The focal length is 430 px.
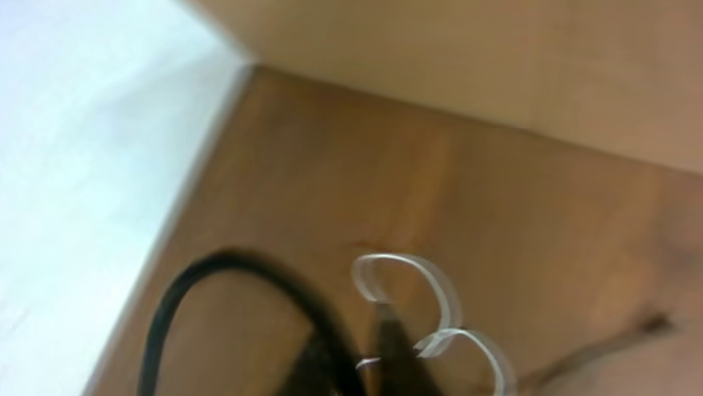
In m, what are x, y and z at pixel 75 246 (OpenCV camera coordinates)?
(-0.312, 0.054, 0.477)

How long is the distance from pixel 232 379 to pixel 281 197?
231 mm

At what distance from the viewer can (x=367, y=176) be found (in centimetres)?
52.6

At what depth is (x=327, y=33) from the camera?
1.477ft

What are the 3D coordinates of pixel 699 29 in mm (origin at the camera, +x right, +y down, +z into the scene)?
(204, -98, 250)

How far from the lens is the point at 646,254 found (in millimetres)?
395

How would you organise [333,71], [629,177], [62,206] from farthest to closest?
[333,71], [62,206], [629,177]

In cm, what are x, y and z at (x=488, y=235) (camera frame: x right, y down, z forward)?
(14.4, 3.9, 45.2)

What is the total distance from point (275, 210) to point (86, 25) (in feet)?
0.943

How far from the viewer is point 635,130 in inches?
14.87

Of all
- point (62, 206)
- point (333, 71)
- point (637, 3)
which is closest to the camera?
point (637, 3)

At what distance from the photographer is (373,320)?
47.1cm

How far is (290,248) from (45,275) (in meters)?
0.269

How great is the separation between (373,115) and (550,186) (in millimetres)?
226

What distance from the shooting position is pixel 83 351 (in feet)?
1.730

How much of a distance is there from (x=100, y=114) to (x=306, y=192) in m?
0.248

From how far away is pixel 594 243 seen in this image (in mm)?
413

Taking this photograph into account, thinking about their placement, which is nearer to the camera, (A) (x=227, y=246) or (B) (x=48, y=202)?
(B) (x=48, y=202)

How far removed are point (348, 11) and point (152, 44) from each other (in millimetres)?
240

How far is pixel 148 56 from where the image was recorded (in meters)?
0.481

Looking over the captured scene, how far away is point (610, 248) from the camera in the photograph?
40.7 cm

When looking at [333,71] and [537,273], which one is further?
[333,71]
